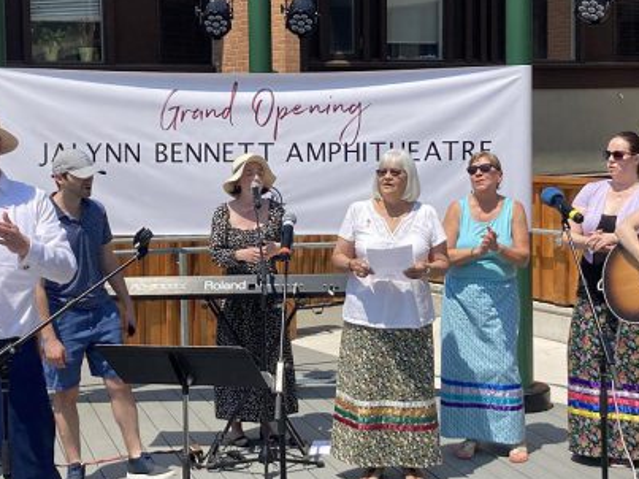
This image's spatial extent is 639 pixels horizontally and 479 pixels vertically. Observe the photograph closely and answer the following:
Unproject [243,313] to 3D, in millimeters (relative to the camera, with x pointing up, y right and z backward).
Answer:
(-451, -465, -7389)

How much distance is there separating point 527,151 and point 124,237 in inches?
121

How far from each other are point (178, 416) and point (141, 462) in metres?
1.51

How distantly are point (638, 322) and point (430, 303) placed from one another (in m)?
1.19

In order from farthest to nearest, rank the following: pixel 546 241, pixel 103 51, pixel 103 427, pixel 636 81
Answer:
pixel 636 81
pixel 103 51
pixel 546 241
pixel 103 427

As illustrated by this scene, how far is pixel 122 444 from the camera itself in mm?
7671

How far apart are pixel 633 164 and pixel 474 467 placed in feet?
6.50

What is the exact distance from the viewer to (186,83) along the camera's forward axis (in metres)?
8.58

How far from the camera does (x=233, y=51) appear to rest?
571 inches

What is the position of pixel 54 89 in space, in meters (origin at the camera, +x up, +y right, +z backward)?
(1.03, -1.81, -8.26)

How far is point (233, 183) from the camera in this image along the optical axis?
7228mm

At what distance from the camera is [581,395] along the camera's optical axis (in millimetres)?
7019

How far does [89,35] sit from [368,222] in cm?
844

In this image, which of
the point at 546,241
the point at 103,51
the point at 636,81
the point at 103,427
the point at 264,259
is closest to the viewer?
the point at 264,259

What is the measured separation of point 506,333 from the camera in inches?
282

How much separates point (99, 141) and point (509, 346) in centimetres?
321

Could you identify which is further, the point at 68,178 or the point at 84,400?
the point at 84,400

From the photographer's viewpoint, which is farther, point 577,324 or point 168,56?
point 168,56

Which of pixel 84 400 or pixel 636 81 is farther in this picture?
pixel 636 81

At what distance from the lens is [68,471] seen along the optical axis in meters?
6.63

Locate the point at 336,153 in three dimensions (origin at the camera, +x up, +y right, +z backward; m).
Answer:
(0.62, 0.12, -8.62)

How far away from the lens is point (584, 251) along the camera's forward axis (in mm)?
6764

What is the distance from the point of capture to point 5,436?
447 centimetres
